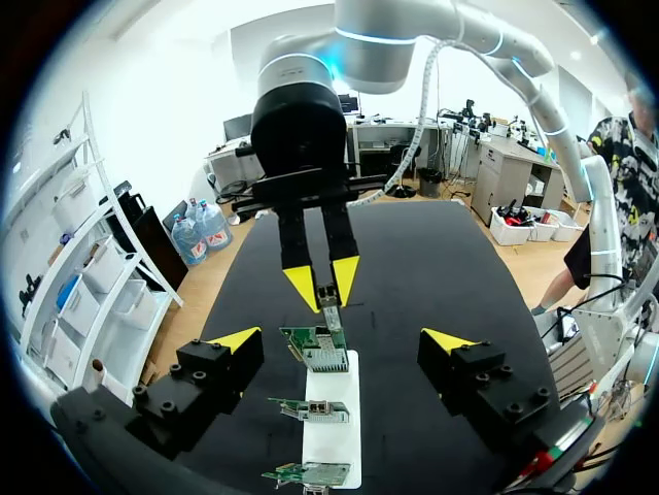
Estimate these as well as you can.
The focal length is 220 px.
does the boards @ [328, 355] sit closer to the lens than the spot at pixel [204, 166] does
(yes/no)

yes

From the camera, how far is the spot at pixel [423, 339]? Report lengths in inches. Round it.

approximately 4 inches

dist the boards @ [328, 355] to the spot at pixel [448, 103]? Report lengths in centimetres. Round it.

approximately 313 centimetres

